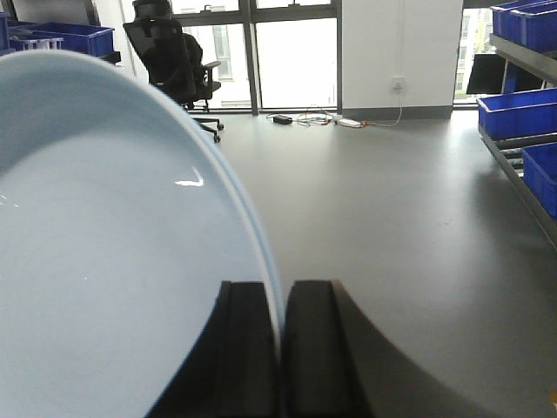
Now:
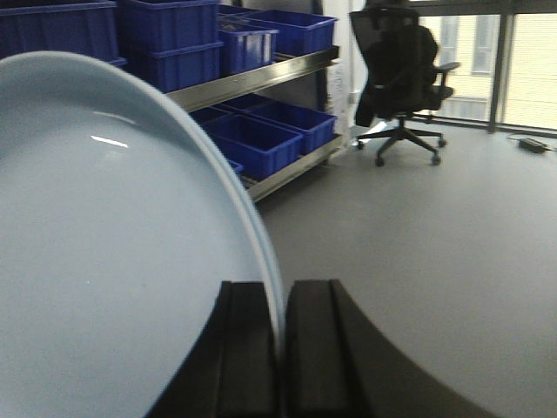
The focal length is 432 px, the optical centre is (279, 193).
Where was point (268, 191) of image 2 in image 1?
hidden
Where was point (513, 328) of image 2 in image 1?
[441, 268]
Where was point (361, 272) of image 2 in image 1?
[318, 235]
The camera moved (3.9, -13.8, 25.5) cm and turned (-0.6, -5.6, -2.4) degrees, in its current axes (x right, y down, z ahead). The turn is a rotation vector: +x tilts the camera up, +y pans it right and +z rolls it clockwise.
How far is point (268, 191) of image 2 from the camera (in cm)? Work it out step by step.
In image 1: hidden, so can't triangulate
Estimated depth ~ 240.8 cm
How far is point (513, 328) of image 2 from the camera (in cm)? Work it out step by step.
In image 1: (441, 268)
Lens distortion: small
Corrected for the turn = (441, 268) rotated by (0.6, 5.6, 2.4) degrees = (487, 274)
Parallax in y = 274 - 328 = -54 px
Pixels from centre = 274 - 193 = 81 px
Depth = (focal length * move down - pixels from centre * move ahead) / parallax = (432 * (-13.8) - 81 * 25.5) / (-54) = (-5961.6 - 2065.5) / (-54) = -8027.1 / (-54) = 148.7 cm
